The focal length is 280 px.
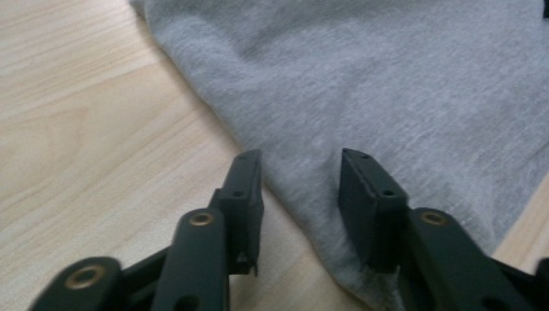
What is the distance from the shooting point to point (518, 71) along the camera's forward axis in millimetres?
152

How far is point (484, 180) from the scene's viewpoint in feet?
0.356

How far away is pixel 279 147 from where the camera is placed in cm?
10.3

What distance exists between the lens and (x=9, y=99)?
0.410 ft

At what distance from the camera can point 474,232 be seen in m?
0.096

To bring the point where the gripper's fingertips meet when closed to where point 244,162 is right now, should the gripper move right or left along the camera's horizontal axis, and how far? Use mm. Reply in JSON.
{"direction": "left", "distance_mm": 19}

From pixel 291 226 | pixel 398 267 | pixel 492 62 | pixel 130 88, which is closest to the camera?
pixel 398 267

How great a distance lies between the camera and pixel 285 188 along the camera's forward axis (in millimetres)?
96

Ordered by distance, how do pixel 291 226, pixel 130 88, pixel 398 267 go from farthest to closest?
pixel 130 88
pixel 291 226
pixel 398 267

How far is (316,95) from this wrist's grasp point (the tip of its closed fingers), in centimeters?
3.5

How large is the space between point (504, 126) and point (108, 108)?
0.591ft

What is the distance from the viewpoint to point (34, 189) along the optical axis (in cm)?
10.9

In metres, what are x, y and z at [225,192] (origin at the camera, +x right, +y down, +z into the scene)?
(-0.013, 0.010, 0.074)

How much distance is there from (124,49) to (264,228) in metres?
0.115

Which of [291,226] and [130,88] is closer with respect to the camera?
[291,226]

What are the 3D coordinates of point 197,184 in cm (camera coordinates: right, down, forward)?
(-3.2, 1.2, 11.5)

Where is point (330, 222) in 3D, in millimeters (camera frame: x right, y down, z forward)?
(19, 22, 93)

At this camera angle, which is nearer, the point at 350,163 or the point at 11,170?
the point at 350,163

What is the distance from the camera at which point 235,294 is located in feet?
0.324

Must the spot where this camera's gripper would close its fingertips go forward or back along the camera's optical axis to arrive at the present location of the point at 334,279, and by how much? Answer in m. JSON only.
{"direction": "back", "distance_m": 0.020}

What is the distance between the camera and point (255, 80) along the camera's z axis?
121mm

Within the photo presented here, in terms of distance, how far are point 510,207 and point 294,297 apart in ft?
0.288

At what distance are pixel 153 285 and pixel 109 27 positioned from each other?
0.144m

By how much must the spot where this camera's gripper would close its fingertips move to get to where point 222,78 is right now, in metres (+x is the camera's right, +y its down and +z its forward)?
(-0.032, -0.041, 0.007)

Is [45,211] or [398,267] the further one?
[45,211]

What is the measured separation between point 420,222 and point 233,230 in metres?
0.046

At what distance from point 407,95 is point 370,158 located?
0.197 feet
